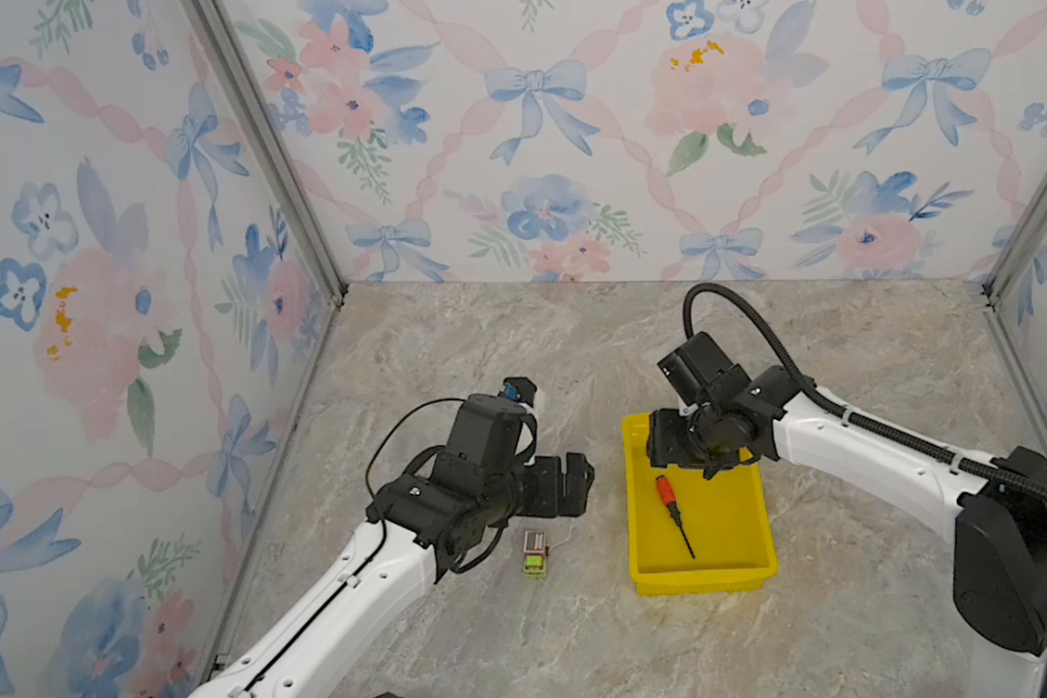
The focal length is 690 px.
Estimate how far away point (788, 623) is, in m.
0.865
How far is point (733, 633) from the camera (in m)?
0.862
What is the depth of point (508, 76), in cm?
96.6
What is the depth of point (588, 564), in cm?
91.2
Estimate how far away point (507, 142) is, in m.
1.043
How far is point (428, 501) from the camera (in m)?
0.571
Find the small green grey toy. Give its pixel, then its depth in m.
(536, 547), 0.889 m
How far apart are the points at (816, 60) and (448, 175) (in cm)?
57.0
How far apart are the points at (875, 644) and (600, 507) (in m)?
0.389
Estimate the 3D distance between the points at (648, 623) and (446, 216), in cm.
71.0
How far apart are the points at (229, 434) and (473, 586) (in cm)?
39.8
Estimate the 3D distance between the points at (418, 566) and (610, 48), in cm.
72.0
